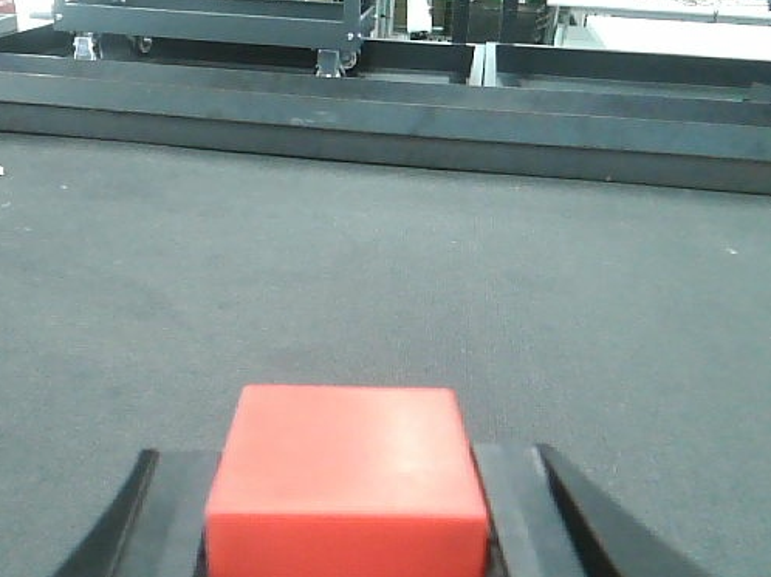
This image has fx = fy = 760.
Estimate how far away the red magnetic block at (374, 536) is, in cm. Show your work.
True size ≈ 3.2 cm
Endpoints: (206, 536), (485, 536)
Size in pixels = 485 − 206 = 279 px
Depth = focal length × true size ÷ size in pixels = 760 × 3.2 ÷ 279 = 8.7 cm
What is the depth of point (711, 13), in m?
2.32
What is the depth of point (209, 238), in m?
0.74
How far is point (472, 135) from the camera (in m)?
0.90
